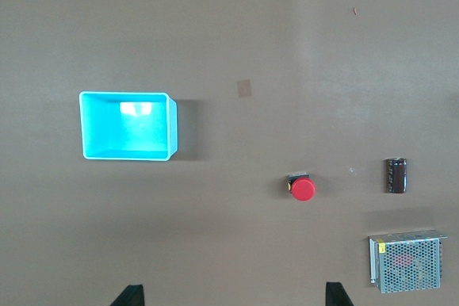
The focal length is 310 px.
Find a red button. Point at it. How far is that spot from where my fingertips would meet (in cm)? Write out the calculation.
Where the fingertips would meet: pixel (236, 290), depth ≈ 16.4 cm
Red button: pixel (304, 187), depth ≈ 50.2 cm
Forward = object depth − fingertip depth = 50.2 − 16.4 = 33.8 cm
Right of the fingertips ≈ 8.8 cm
Down from the fingertips ≈ -4.1 cm
Distance = √(forward² + right² + down²) = √(33.8² + 8.8² + (-4.1)²) = 35.2 cm
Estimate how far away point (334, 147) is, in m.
0.56
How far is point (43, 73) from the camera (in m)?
0.55
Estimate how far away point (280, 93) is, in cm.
54.7
